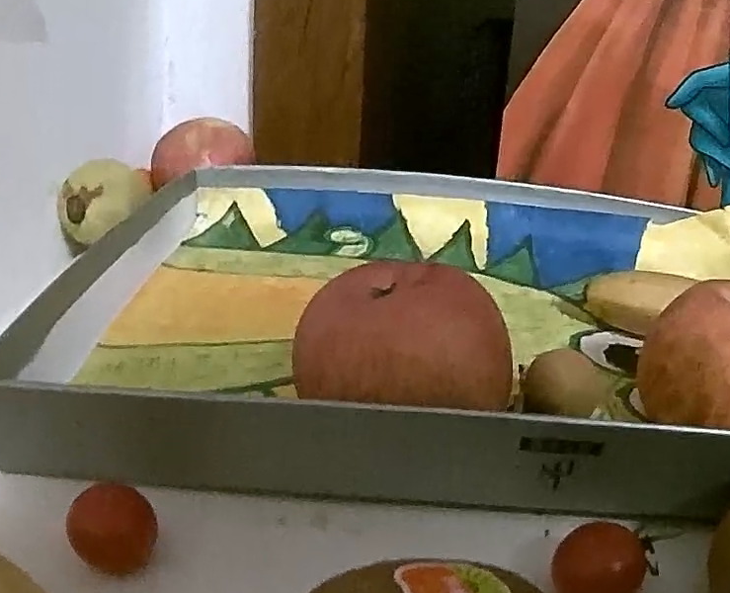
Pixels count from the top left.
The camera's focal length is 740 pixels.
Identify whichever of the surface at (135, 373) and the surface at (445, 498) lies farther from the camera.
surface at (135, 373)
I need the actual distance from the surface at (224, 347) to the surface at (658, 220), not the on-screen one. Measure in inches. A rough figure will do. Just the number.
11
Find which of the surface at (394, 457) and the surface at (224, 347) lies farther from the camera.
surface at (224, 347)
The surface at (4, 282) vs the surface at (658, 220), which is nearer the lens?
surface at (4, 282)
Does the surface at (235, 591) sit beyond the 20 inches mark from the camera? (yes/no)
No.
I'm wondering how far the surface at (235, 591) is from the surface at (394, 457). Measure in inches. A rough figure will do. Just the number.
2
